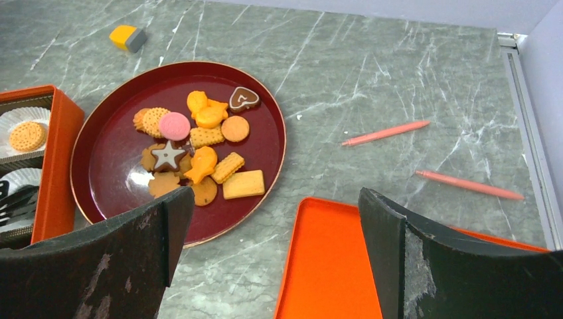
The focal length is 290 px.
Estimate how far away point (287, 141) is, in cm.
43.4
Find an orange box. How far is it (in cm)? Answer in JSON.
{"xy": [53, 224], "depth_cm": 34.5}
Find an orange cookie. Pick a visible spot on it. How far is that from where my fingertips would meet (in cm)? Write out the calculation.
Where the fingertips would meet: at (275, 194), depth ≈ 14.9 cm
Orange cookie: at (235, 127), depth ≈ 42.9 cm
Forward = object depth - fingertip depth = 42.9 - 14.9 = 28.0 cm
Right of the fingertips ≈ -7.1 cm
Down from the fingertips ≈ -6.4 cm
Total distance = sqrt(forward^2 + right^2 + down^2) = sqrt(28.0^2 + (-7.1)^2 + (-6.4)^2) = 29.6 cm
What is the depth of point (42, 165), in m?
0.354
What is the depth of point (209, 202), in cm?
38.4
